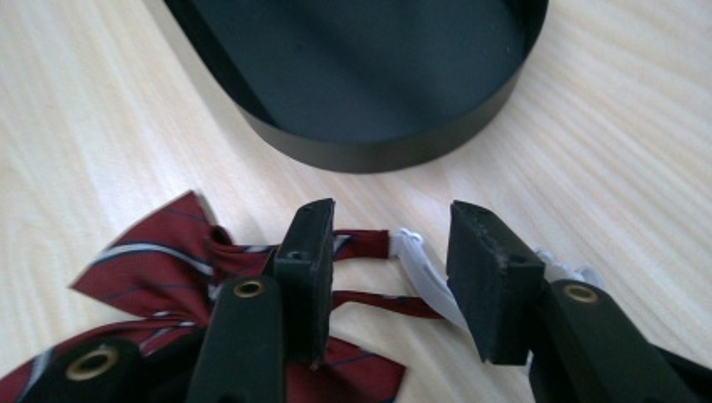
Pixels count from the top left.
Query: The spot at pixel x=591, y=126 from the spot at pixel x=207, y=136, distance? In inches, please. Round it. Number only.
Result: 7
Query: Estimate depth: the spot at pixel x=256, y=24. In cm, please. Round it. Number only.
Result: 20
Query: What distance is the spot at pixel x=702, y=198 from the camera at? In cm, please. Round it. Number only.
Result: 15
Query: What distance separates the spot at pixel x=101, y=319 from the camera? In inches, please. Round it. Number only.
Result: 6
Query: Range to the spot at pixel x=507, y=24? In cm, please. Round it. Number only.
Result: 18
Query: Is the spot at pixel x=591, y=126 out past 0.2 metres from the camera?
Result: no
